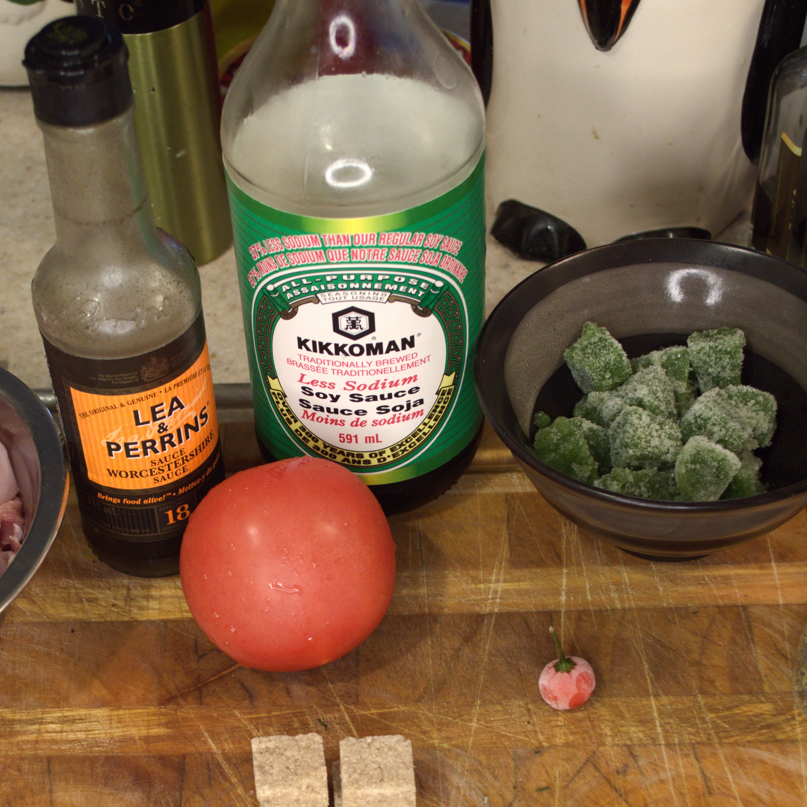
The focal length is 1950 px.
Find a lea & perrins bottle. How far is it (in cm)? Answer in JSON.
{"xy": [116, 313], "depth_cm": 52.3}
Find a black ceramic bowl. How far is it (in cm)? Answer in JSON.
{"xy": [657, 321], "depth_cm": 58.4}
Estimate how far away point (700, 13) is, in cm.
64.8
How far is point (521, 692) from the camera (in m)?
0.545
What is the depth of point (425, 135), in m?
0.535
